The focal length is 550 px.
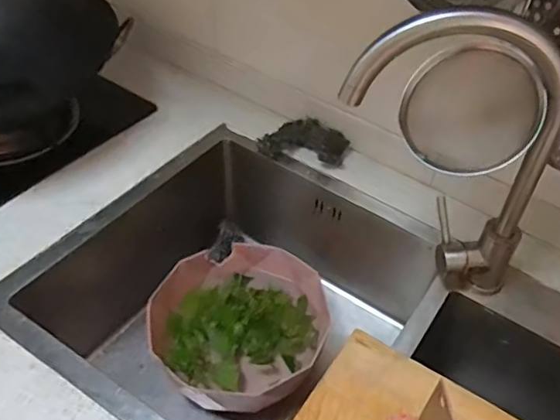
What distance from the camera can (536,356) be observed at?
26.56 inches

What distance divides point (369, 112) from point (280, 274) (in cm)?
28.3

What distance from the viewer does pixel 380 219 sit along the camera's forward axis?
0.805 m

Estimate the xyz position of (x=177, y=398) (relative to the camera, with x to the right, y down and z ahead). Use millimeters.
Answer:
(-137, 258, 780)

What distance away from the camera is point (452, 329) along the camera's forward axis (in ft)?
2.377

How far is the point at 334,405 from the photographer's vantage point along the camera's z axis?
1.829 feet

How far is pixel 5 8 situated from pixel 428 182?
69.7cm

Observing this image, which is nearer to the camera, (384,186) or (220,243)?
(384,186)

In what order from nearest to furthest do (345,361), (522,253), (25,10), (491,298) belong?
(345,361) < (491,298) < (522,253) < (25,10)

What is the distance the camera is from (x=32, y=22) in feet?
3.049

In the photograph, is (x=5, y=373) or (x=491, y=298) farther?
(x=491, y=298)

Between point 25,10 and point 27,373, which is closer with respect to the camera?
point 27,373

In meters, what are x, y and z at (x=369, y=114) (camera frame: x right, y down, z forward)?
(0.136, -0.144, 0.822)

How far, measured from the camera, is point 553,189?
688mm

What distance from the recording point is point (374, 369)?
585 mm

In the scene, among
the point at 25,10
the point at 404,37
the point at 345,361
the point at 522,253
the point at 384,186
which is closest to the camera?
the point at 404,37

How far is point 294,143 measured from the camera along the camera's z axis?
85.4cm

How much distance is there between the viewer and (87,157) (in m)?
0.836

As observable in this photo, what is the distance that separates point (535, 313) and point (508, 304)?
35mm

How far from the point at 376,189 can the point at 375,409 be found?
35.9 centimetres

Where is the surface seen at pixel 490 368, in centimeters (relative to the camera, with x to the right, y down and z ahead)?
(28.3, 21.4, 71.4)

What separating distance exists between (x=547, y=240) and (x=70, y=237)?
0.623 metres

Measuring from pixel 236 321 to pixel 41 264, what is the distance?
0.899 ft
